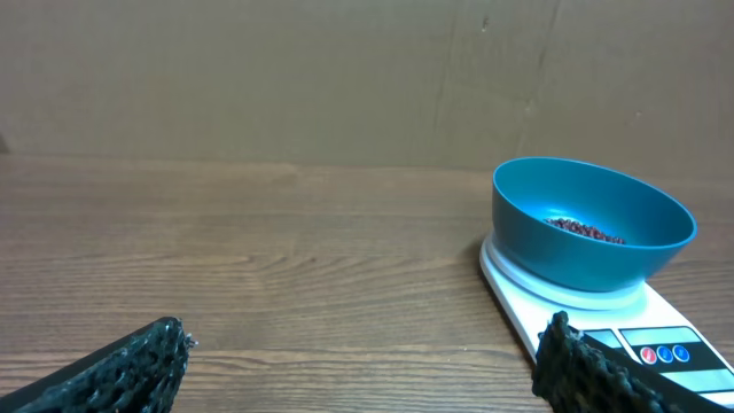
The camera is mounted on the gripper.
### How far is the point at (459, 333) located from the point at (702, 78) in cm?
61.9

### Need depth of the point at (702, 78) from the camera. Give it in cm.
59.3

### Please tell me the depth of the point at (237, 21) as seen from the camera. Give it in cm.
50.7

